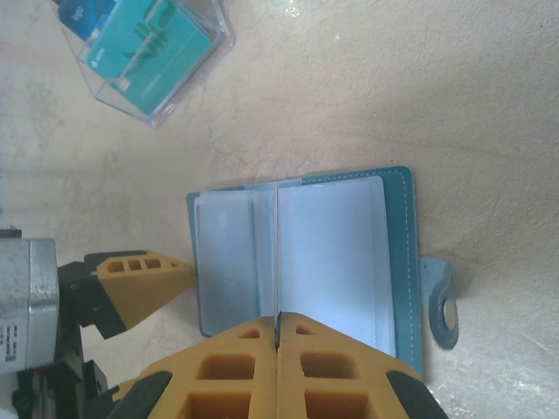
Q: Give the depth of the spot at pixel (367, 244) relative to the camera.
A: 163 millimeters
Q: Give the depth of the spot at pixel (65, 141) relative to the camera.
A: 402 millimeters
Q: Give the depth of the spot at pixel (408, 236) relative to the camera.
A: 151 millimeters
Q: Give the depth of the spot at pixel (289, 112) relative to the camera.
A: 196 millimeters
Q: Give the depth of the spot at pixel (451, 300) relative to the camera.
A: 145 millimeters
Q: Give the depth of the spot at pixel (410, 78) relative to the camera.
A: 152 millimeters
